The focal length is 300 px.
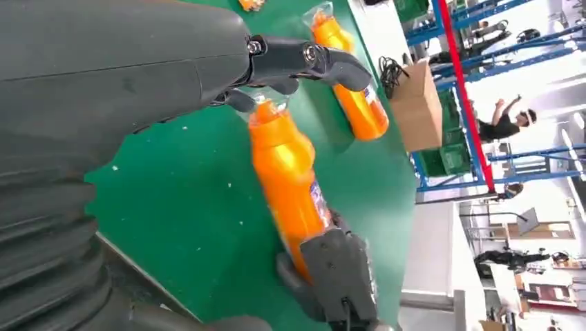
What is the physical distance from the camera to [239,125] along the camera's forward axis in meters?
0.38

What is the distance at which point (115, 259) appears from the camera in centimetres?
24.5

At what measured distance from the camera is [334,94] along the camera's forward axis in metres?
0.59

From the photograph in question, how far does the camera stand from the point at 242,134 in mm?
381

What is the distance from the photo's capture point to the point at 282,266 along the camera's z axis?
361 millimetres

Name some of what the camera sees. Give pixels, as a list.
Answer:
- held bottle [287, 172]

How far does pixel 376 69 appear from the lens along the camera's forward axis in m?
0.82
